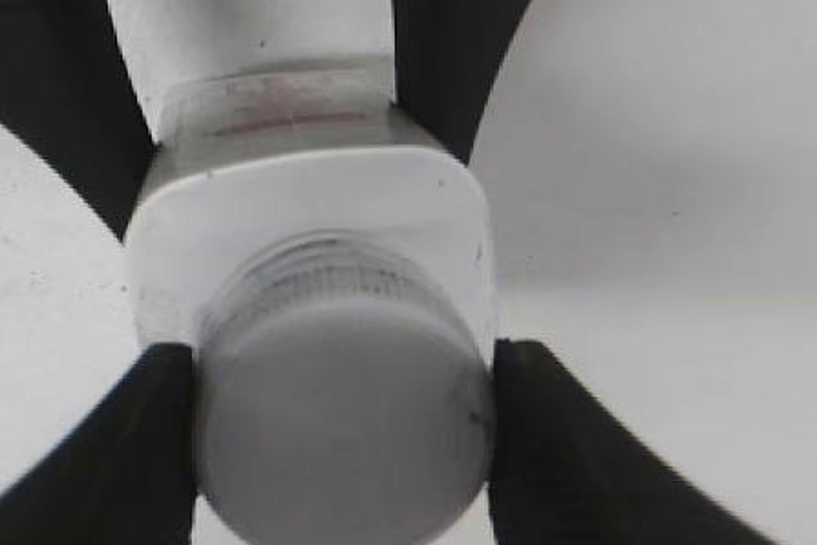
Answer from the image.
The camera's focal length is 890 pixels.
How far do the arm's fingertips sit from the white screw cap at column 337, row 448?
~0.8 centimeters
